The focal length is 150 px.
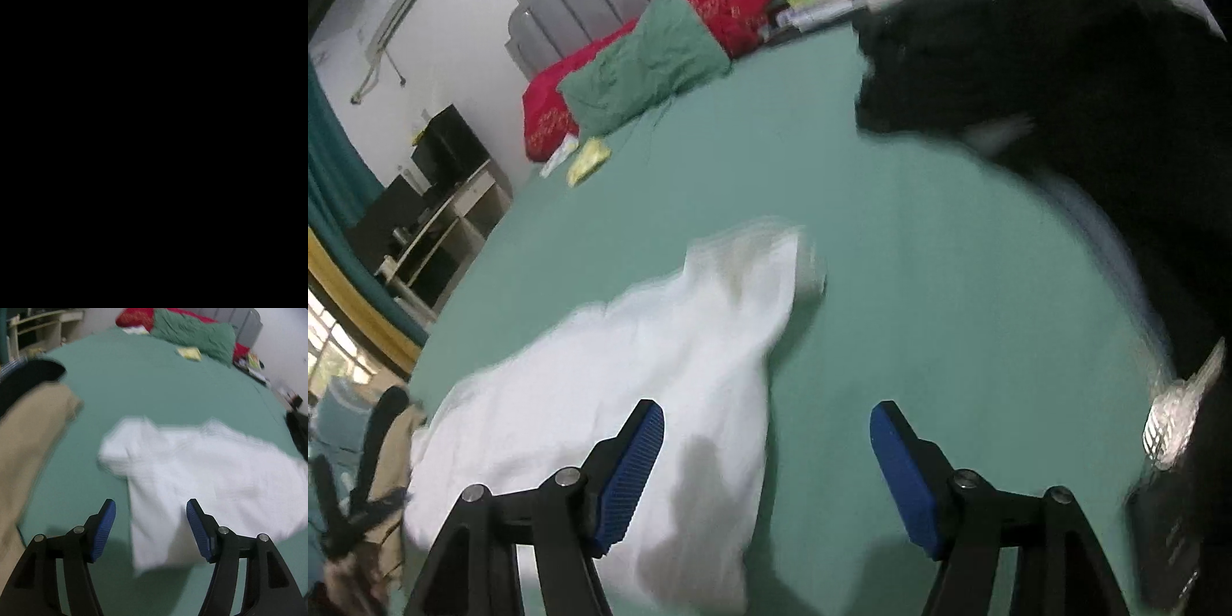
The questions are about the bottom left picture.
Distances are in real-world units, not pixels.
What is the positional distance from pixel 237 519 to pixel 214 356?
100.8 centimetres

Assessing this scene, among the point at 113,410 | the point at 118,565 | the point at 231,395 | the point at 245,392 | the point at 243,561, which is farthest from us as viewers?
the point at 245,392

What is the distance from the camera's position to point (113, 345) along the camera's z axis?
0.442 m

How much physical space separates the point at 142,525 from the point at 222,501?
0.096 m

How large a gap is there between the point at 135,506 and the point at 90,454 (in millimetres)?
83

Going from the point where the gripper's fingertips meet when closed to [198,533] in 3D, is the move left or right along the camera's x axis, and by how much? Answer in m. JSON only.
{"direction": "right", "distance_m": 0.033}

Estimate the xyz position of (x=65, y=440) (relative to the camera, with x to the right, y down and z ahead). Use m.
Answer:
(-0.117, -0.029, 0.166)

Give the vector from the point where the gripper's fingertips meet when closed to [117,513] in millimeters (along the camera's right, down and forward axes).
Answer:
(-33, 16, 7)

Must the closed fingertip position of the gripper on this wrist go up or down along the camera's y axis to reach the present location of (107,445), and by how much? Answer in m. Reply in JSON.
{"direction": "up", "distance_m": 0.055}

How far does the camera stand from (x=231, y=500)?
0.156m

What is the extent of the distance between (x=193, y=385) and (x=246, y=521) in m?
0.337

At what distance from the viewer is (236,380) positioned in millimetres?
551

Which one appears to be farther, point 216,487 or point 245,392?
point 245,392

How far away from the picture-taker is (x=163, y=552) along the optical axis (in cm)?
12.1

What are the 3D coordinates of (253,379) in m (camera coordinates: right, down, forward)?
(0.770, -0.633, 0.797)

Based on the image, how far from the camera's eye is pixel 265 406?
49.1 cm

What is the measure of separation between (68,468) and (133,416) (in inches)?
4.92

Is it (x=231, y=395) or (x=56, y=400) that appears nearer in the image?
(x=56, y=400)

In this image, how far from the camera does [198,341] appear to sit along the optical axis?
2.244 ft

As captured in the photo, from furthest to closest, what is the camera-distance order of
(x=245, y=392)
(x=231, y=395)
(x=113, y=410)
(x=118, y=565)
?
(x=245, y=392) → (x=231, y=395) → (x=113, y=410) → (x=118, y=565)

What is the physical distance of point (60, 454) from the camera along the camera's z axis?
153mm

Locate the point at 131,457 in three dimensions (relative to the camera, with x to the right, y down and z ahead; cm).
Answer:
(-2.5, -0.5, 15.9)

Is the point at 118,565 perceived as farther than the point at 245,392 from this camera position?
No

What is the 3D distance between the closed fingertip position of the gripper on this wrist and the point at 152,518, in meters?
0.020

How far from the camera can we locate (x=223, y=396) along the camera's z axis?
0.360 meters

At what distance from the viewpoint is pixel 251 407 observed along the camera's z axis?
40.5 cm

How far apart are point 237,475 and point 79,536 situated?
0.189 m
